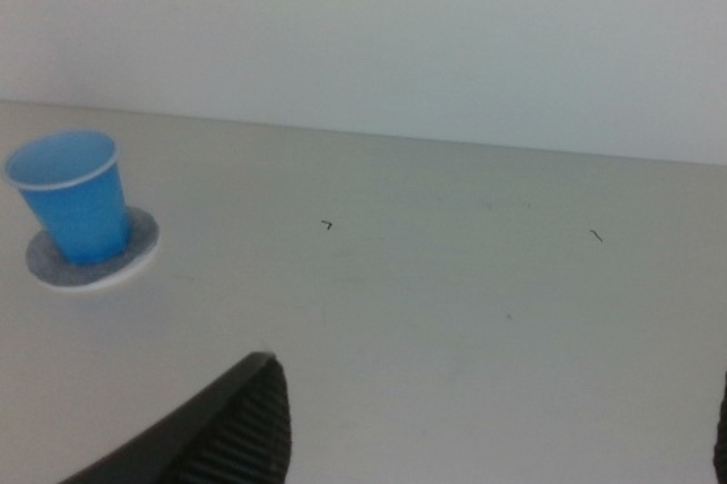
**Question:** What's the distance from my viewpoint to the mat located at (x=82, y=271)?
A: 49.3 cm B: 25.1 cm
**Answer:** A

**Question:** What's the distance from my viewpoint to the cup?
A: 90.5 cm B: 46.2 cm
**Answer:** B

**Question:** What's the overall length of the cup?
A: 2.0 cm B: 3.3 cm C: 9.0 cm D: 5.4 cm
**Answer:** C

